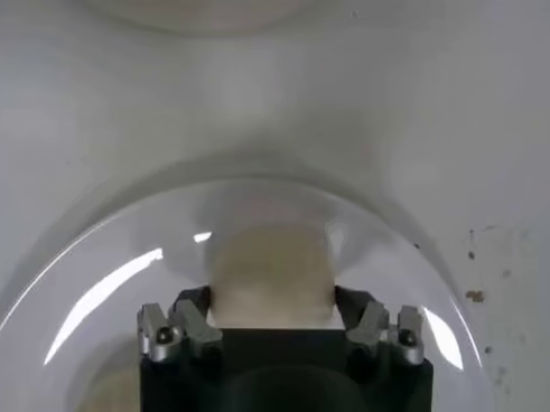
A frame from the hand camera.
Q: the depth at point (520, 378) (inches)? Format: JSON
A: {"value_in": 10.7}
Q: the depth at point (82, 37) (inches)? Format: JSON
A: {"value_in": 9.5}
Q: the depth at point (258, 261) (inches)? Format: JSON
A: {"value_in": 9.5}
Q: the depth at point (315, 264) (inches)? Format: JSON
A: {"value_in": 9.5}
